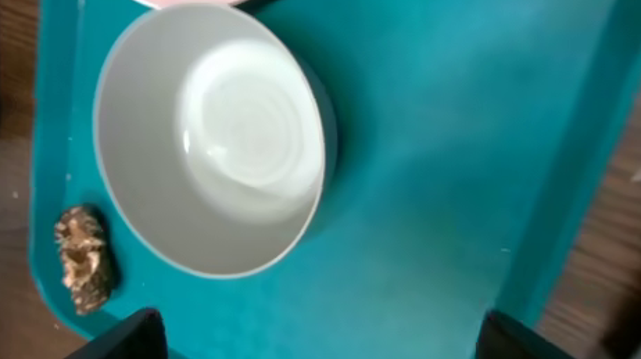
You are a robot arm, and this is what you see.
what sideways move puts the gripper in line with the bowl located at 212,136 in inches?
2.3 inches left.
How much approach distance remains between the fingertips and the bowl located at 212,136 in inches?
Around 6.0 inches.
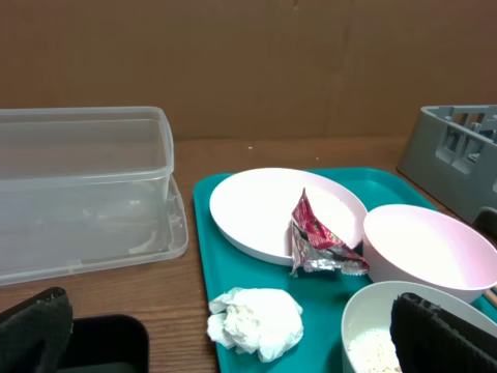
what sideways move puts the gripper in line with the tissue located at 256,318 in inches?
0.7 inches right.
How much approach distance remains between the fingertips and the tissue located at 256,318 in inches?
Around 4.3 inches.
